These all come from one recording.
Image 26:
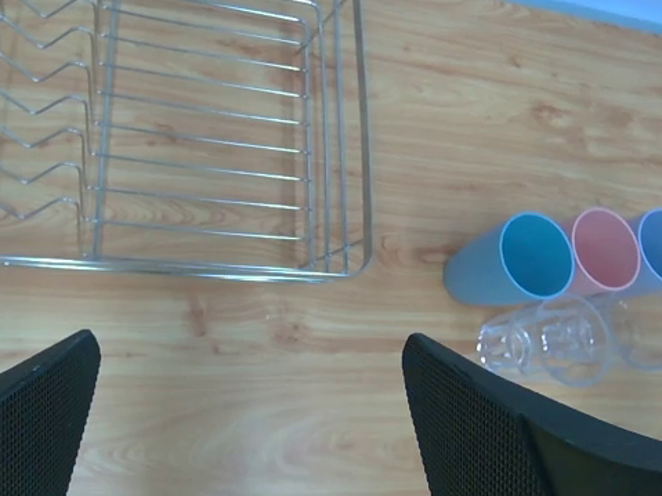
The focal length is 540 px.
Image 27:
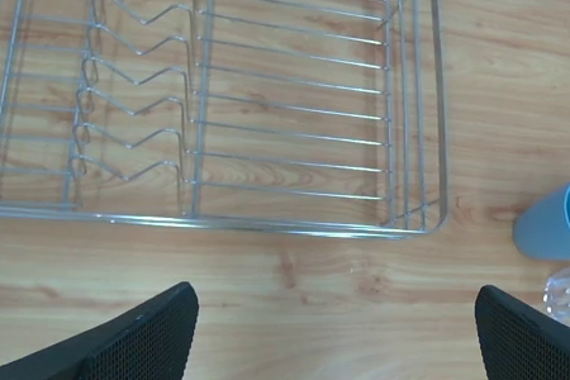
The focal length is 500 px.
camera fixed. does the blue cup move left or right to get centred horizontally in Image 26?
Left

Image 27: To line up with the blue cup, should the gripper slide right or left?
Right

